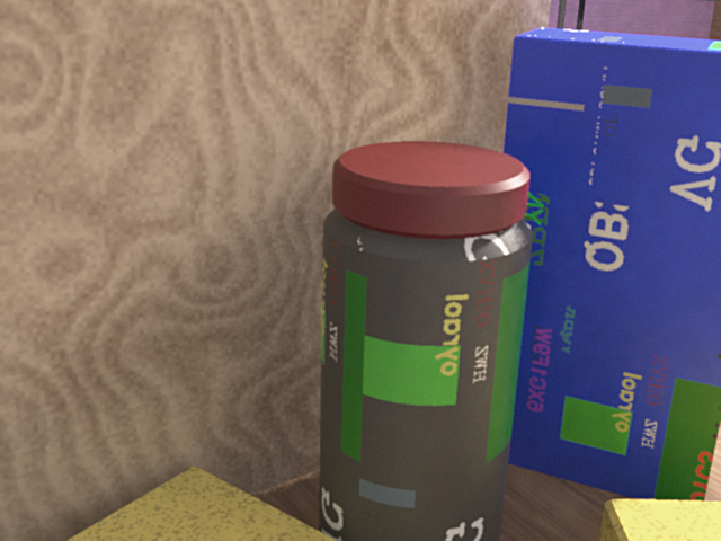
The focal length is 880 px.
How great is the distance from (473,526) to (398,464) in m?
0.036

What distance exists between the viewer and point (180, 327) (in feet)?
0.988

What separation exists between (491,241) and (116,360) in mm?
131

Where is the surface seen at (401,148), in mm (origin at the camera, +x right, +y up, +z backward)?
(13, 39, -277)

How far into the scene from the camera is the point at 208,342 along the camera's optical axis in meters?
0.310

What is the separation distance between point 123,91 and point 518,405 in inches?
7.79

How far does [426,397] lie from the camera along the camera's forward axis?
0.836 ft

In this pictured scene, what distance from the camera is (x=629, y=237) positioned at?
1.038 ft

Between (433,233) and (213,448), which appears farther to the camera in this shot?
(213,448)

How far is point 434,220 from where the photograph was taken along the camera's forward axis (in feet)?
0.780

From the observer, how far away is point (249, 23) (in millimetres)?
281

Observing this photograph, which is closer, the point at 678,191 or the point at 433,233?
the point at 433,233

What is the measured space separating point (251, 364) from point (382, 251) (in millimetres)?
102

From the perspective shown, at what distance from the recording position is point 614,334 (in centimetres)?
33.0

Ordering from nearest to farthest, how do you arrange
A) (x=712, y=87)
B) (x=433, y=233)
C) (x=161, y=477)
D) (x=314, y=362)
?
(x=433, y=233), (x=712, y=87), (x=161, y=477), (x=314, y=362)

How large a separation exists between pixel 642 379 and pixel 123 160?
0.204 meters

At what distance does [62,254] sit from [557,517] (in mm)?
206

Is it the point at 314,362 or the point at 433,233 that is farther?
the point at 314,362

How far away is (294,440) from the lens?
34.9 cm

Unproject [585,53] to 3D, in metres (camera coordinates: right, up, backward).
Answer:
(0.078, 0.075, -0.303)

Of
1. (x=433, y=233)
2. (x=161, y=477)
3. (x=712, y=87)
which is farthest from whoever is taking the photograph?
(x=161, y=477)

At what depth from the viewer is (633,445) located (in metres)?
0.341

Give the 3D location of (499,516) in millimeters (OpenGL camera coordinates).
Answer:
(46, -82, -291)
